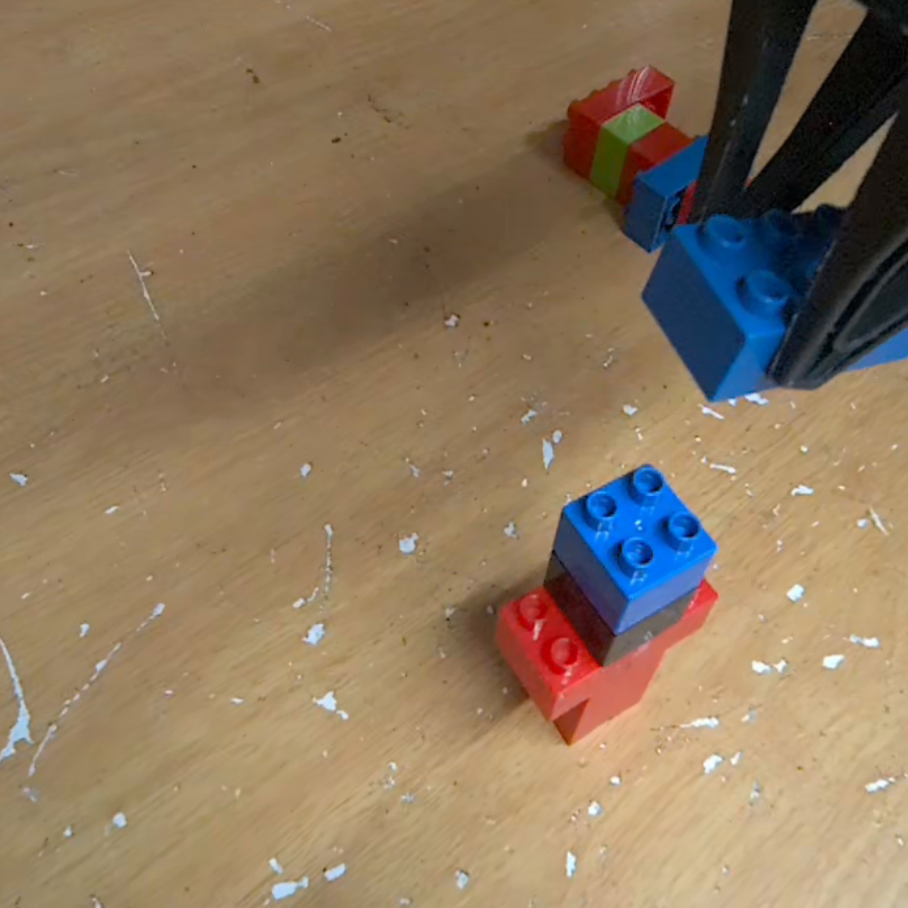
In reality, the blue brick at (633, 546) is thirty-five millimetres wide.
